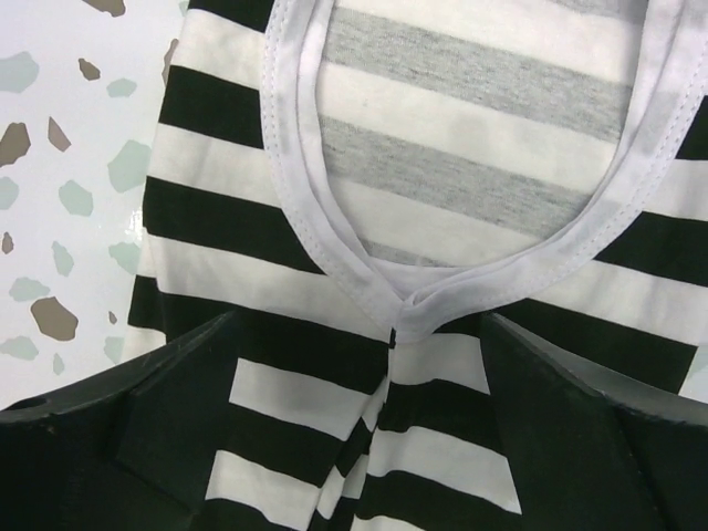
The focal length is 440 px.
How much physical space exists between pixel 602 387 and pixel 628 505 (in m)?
0.02

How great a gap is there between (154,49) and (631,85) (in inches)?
6.71

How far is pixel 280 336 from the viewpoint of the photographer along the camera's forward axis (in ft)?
0.54

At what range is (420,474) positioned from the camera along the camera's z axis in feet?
0.54

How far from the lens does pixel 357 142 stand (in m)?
0.16

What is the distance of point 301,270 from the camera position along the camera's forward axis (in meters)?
0.16

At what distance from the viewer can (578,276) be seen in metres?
0.15

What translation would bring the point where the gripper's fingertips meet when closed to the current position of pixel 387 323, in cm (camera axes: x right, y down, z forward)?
(1.1, 0.1, 1.2)

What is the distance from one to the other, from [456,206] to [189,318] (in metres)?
0.11

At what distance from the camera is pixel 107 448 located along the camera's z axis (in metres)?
0.07

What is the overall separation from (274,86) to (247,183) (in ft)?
0.12

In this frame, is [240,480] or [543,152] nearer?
[543,152]

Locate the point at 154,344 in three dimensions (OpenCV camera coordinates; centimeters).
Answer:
(-8.1, 2.8, 16.9)

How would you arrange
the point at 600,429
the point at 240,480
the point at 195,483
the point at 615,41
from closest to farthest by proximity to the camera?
the point at 600,429
the point at 195,483
the point at 615,41
the point at 240,480

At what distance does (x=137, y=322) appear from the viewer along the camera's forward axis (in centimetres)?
16.7

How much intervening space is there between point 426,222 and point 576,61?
7.5 cm

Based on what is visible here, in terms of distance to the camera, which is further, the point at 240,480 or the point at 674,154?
the point at 240,480

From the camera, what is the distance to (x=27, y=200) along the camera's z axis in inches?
6.66

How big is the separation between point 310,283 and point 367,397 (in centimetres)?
4.8

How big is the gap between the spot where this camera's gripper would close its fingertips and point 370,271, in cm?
2.1

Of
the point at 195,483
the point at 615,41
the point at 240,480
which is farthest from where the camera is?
the point at 240,480

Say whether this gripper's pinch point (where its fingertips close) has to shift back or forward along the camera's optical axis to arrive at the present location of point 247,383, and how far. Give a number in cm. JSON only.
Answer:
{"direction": "forward", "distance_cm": 1.8}

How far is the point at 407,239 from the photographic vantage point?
158mm

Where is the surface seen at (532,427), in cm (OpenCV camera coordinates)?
(4.1, 3.7, 10.4)

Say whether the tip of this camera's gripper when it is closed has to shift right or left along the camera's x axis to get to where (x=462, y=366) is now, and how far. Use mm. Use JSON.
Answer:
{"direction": "right", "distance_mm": 38}

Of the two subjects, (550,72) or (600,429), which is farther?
(550,72)

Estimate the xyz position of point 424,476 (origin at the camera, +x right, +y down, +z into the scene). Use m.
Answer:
(0.023, 0.078, 0.165)
